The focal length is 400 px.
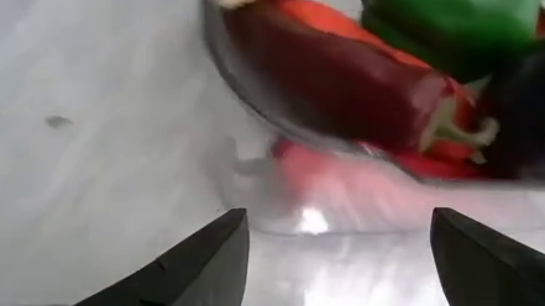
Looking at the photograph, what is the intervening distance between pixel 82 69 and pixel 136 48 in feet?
0.091

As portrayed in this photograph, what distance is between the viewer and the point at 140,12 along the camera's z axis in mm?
218

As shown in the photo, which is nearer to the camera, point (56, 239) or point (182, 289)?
point (182, 289)

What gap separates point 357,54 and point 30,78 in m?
0.148

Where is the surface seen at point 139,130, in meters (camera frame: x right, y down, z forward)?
(-0.061, -0.010, 0.190)

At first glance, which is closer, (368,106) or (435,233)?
(435,233)

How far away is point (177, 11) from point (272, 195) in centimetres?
11.5

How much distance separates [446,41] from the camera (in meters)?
0.174

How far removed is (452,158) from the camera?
0.158 metres

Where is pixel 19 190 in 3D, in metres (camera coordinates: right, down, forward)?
(-0.102, 0.015, 0.169)

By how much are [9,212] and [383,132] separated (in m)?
0.150

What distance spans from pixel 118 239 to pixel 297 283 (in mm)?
76

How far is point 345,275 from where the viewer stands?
0.177m

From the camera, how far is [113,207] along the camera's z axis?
172mm

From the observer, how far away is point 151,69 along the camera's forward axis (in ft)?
0.671

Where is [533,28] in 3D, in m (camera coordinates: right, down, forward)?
(0.118, -0.056, 0.175)

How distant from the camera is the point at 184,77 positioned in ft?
0.678

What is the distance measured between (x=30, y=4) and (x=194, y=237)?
182 millimetres

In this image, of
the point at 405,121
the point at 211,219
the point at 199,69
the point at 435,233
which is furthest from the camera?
the point at 199,69

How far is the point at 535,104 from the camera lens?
13.8 cm

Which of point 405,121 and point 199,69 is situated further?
point 199,69

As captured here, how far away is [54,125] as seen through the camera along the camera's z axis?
183mm

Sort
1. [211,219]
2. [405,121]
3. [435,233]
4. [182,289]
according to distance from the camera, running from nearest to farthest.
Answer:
[182,289] < [435,233] < [405,121] < [211,219]
